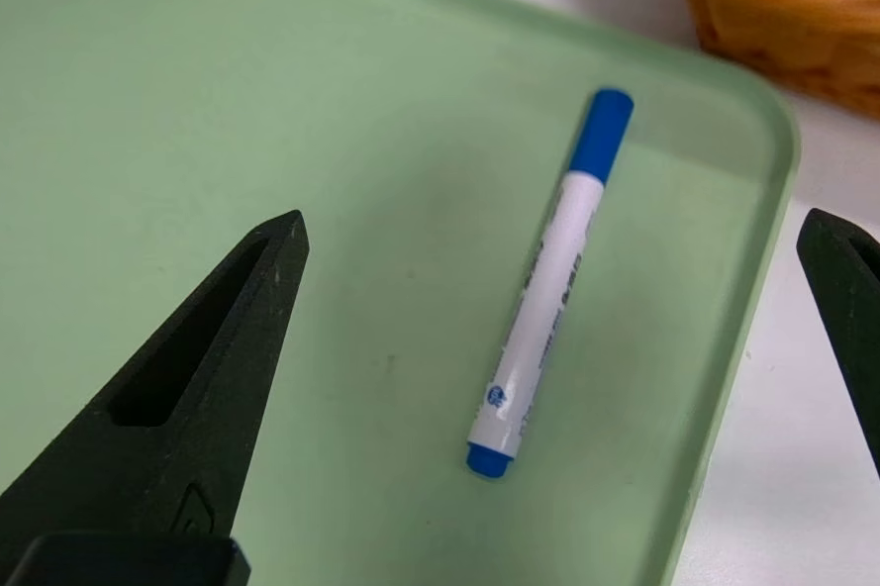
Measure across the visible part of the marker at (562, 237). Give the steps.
True size ≈ 15.2 cm
Endpoints: (483, 474), (612, 89)
Apparent size = √((612 - 483)² + (474 - 89)²) = 406 px
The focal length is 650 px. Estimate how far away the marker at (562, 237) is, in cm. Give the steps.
Depth = focal length × true size / apparent size = 650 × 15.2 / 406 = 24.3 cm
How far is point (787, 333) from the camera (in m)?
0.24
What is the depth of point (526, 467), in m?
0.22
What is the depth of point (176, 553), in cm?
6.1
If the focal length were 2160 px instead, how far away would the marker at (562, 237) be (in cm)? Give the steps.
Depth = focal length × true size / apparent size = 2160 × 15.2 / 406 = 80.9 cm
